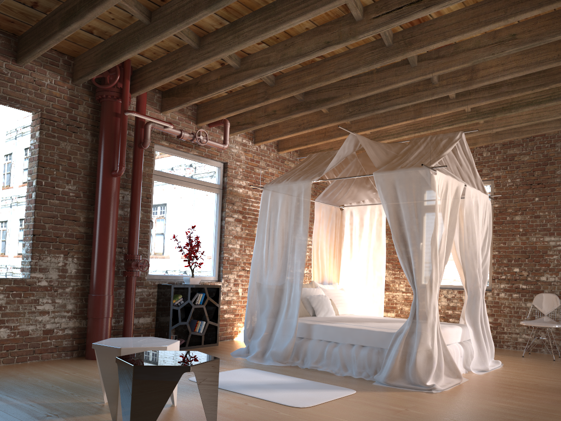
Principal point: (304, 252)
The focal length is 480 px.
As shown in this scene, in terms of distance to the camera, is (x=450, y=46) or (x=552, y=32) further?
(x=450, y=46)

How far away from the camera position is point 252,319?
19.3ft

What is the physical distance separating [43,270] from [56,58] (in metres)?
2.33

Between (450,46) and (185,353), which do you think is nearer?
(185,353)

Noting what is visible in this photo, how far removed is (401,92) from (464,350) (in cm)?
330

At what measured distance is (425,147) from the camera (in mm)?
5339

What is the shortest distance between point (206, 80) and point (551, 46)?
3.87 meters

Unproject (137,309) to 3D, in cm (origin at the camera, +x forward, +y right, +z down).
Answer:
(610, -210, 72)

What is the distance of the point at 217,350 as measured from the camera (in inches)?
251

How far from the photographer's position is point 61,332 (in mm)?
5343

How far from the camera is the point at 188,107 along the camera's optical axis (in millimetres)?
6724

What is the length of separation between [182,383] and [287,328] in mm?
1492

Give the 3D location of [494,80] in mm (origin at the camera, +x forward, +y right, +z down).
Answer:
(5470, 2141, -1946)

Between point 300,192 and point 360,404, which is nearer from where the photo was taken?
point 360,404

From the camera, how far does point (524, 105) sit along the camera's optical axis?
20.9 feet

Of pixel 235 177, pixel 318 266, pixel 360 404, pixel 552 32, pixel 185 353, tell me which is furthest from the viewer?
pixel 235 177

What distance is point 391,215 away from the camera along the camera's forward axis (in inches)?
194

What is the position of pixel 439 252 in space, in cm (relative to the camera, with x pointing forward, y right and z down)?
(484, 135, 1)

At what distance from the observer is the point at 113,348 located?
3.28 m

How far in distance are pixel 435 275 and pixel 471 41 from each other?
98.3 inches

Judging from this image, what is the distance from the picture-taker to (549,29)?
4.59 meters

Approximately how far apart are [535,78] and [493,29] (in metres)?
1.21

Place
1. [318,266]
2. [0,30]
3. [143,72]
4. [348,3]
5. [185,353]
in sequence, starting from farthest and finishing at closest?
1. [318,266]
2. [143,72]
3. [0,30]
4. [348,3]
5. [185,353]
